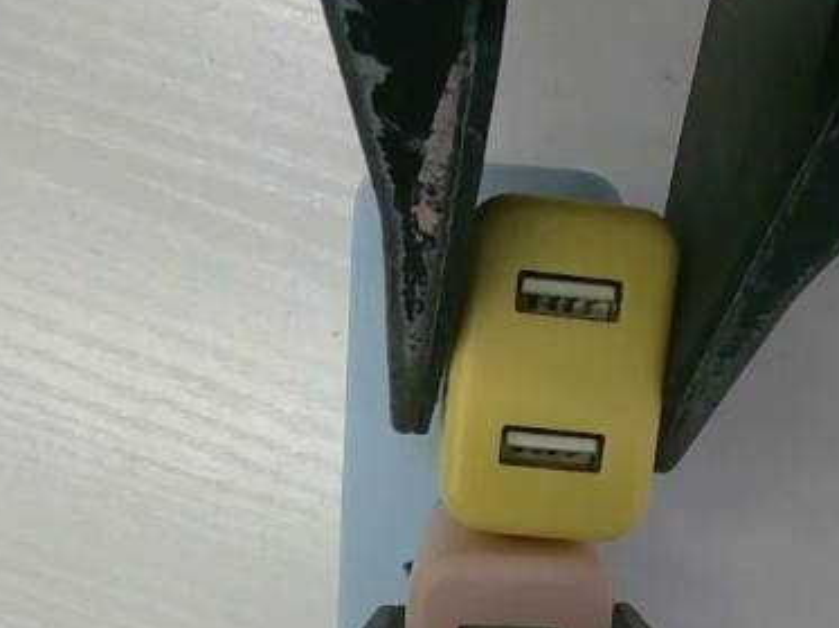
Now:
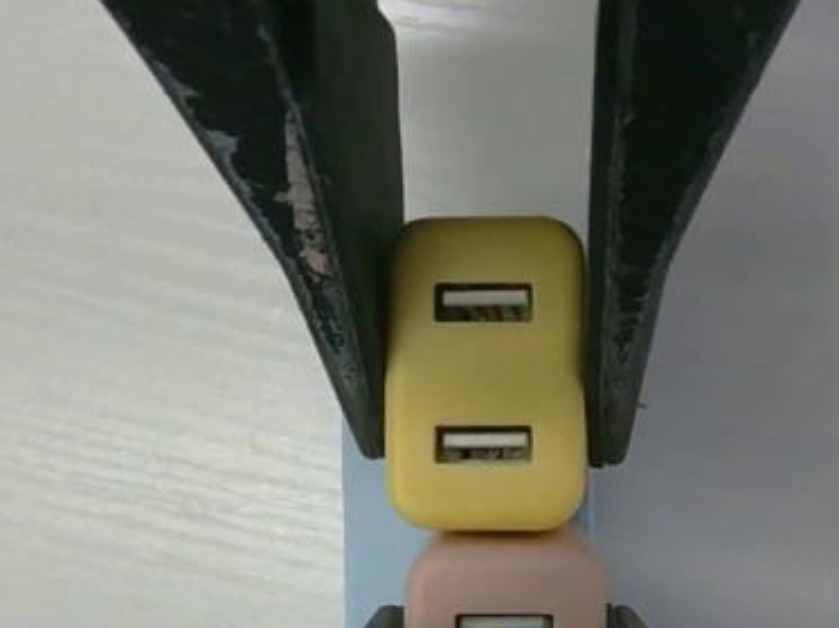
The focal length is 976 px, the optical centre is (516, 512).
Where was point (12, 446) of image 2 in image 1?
out of view
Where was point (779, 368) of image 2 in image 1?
[791, 445]
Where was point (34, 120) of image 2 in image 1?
[15, 56]
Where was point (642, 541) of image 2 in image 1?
[627, 601]
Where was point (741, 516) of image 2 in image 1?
[730, 588]
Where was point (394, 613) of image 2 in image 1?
on the gripper
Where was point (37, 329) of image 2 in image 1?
out of view
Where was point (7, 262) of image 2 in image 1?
out of view
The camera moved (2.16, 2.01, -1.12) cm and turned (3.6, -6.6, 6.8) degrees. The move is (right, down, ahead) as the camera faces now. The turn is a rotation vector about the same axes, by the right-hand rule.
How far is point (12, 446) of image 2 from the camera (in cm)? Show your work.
Match in image 1: out of view, so can't triangulate
Depth by eye ≈ 21.0 cm
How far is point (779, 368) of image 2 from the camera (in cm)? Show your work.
Match in image 1: (791, 445)
Lens distortion: small
With the camera's turn undone = (791, 445) rotated by (-3.6, 6.6, -6.8) degrees = (909, 465)
Disparity in x = 909 - 779 = 130 px
Pixels from centre = 909 - 516 = 393 px
Depth = (focal length · move right - pixels from centre · move ahead) / disparity = (976 · 2.16 - 393 · (-1.12)) / 130 = (2108.16 - (-440.16)) / 130 = 2548.32 / 130 = 19.6 cm
